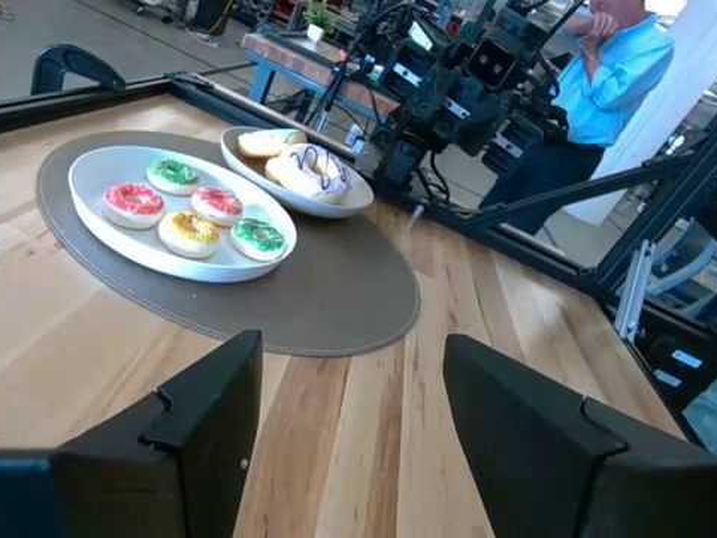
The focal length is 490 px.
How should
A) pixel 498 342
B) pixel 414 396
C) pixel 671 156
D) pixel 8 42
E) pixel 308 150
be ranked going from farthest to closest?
1. pixel 8 42
2. pixel 671 156
3. pixel 308 150
4. pixel 498 342
5. pixel 414 396

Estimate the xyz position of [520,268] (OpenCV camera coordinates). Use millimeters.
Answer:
(249, -1, 771)

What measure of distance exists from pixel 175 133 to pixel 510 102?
414mm

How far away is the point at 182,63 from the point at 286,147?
4097mm

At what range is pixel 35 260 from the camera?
0.312m

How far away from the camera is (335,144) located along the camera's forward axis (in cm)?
83.9

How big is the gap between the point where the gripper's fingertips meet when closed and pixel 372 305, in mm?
359

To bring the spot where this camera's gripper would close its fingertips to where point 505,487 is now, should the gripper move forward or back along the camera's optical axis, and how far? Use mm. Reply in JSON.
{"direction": "back", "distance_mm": 27}

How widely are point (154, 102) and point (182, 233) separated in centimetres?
38.9

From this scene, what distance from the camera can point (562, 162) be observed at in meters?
1.967

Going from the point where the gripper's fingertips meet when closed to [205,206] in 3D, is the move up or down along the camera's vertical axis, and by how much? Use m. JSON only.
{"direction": "up", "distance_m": 0.077}

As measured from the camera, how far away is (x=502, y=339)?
0.535 m

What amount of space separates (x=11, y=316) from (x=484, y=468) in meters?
0.289

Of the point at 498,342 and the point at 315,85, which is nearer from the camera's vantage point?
the point at 498,342

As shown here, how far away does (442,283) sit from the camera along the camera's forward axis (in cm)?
58.8

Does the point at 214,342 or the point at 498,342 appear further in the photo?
the point at 498,342

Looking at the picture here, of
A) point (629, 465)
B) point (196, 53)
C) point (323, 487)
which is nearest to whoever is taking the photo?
point (629, 465)

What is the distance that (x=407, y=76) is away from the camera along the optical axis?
1.887ft

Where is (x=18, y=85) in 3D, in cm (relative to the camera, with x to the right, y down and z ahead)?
(-180.2, -97.3, 241.5)

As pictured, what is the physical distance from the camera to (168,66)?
3852 mm

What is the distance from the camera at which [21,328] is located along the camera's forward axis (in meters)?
0.264

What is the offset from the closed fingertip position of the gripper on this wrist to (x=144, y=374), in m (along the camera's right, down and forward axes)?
(-0.130, 0.043, 0.170)

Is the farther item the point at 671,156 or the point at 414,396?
the point at 671,156

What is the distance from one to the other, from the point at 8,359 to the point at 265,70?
1758 mm

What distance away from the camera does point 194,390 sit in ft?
0.235

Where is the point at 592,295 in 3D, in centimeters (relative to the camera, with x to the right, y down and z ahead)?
(37.5, 4.2, 80.9)

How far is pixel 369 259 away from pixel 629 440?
0.486 m
